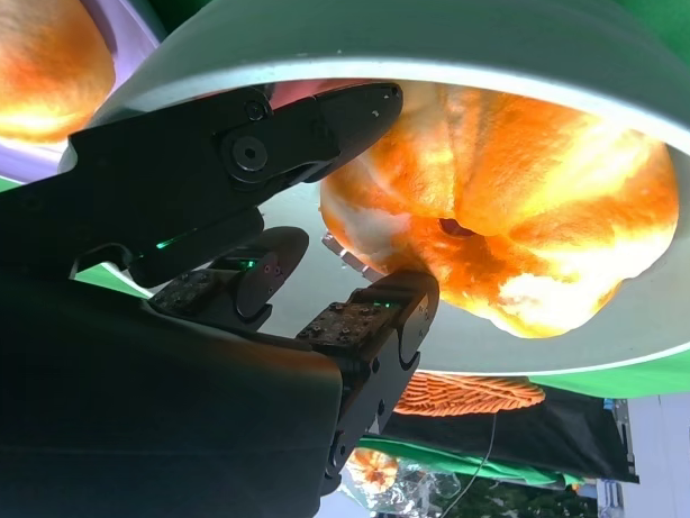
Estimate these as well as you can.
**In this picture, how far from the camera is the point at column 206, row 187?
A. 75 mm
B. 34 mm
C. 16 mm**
A

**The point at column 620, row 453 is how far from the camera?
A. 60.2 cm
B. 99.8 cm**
B

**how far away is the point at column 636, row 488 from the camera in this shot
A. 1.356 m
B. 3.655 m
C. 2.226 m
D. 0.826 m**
C

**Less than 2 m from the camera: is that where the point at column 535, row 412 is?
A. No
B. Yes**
B

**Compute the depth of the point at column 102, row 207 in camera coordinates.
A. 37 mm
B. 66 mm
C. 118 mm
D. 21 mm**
B

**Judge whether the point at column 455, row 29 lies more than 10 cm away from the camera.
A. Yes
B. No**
B

